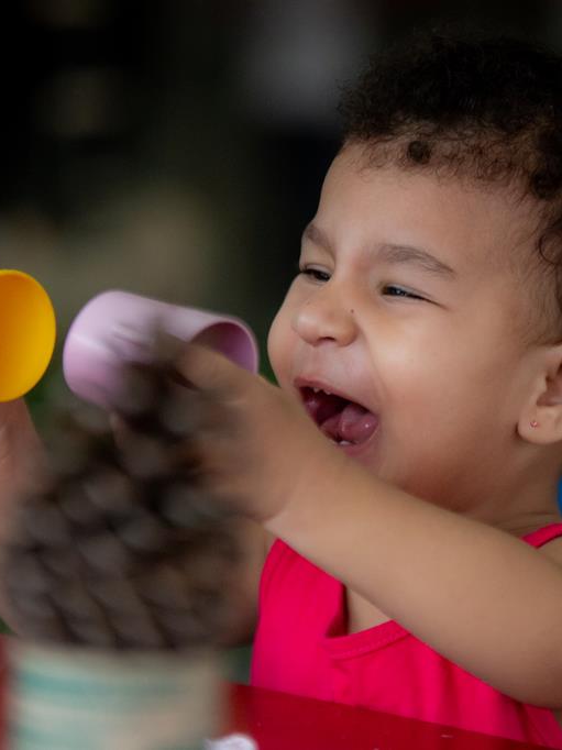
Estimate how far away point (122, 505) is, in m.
1.13
